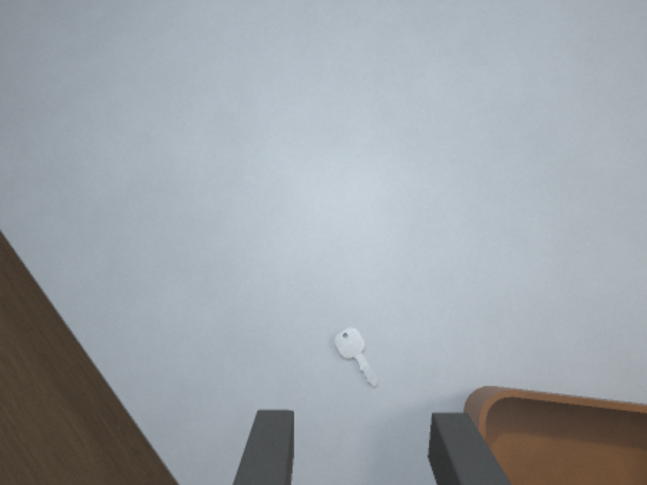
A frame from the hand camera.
[INFO] the key at x=355, y=350 → point x=46, y=358 length: 113 cm.
[INFO] more distant of point x=184, y=175 / the key at x=355, y=350: Point x=184, y=175.
[INFO] farther target (point x=154, y=320, point x=50, y=91): Point x=50, y=91.
[INFO] depth reading for point x=633, y=372: 31 cm.
[INFO] depth to point x=230, y=109: 39 cm.
[INFO] point x=46, y=358 vs point x=158, y=75 nearer: Point x=158, y=75.
